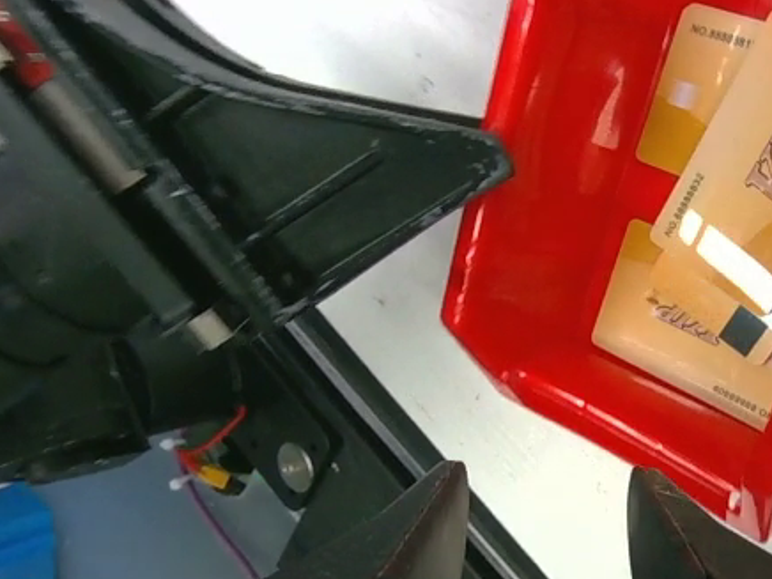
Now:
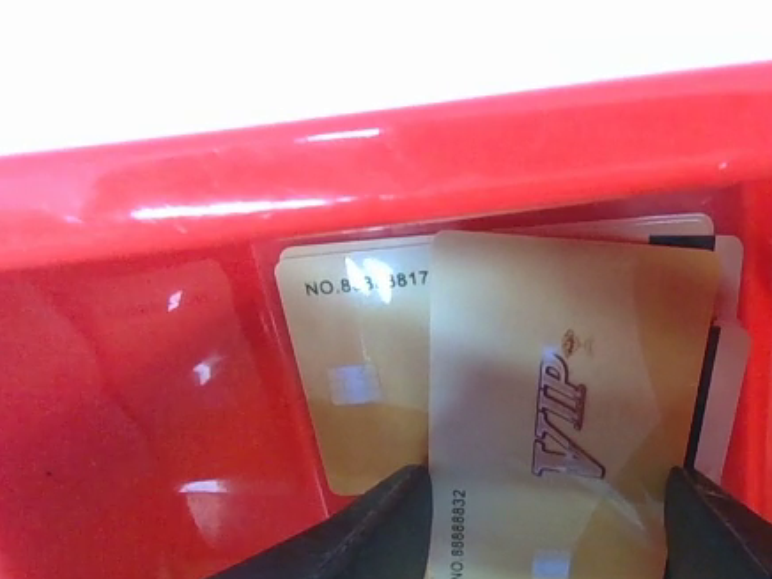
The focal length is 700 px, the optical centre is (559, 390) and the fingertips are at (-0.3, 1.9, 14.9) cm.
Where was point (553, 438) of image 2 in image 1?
[768, 165]
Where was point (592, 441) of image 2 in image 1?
out of view
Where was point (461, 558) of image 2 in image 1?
[677, 221]
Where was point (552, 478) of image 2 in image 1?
[753, 192]
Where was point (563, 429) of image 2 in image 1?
out of view
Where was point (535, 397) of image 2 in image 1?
out of view
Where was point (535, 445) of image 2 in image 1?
[755, 165]
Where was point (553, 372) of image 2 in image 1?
out of view
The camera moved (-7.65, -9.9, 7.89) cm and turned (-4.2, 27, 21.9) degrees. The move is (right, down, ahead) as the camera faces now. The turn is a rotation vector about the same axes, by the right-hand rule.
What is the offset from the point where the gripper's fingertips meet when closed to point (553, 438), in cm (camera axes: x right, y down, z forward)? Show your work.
Same point in image 1: (768, 165)
Lens distortion: small
Without the rotation = (768, 165) rotated by (4.2, -27, -21.9) degrees = (327, 107)
Parallax in y = 107 - 438 = -331 px
Pixels from centre = 107 - 390 = -283 px
Depth = (focal length × move down - pixels from centre × move ahead) / parallax = (700 × (-9.9) - (-283) × 7.89) / (-331) = (-6930 - (-2232.87)) / (-331) = -4697.13 / (-331) = 14.2 cm
Right of the camera = (x - centre x) × depth / focal length = (553 - 559) × 14.2 / 700 = -0.1 cm
Down from the camera = (y - centre y) × depth / focal length = (438 - 390) × 14.2 / 700 = 1.0 cm
Offset = (right, down, depth) - fingertips = (-0.1, 1.0, 14.2) - (-0.3, 1.9, 14.9) = (0.2, -0.9, -0.7) cm
Would closing now pinch that exact spot? maybe
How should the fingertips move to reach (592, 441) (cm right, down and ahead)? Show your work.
Same point in image 1: out of view, so can't triangulate
Estimated depth ≈ 14.2 cm
Right of the camera = (x - centre x) × depth / focal length = (592 - 559) × 14.2 / 700 = 0.7 cm
Down from the camera = (y - centre y) × depth / focal length = (441 - 390) × 14.2 / 700 = 1.0 cm
Offset = (right, down, depth) - fingertips = (0.7, 1.0, 14.2) - (-0.3, 1.9, 14.9) = (1.0, -0.9, -0.7) cm
Would closing now pinch that exact spot? maybe
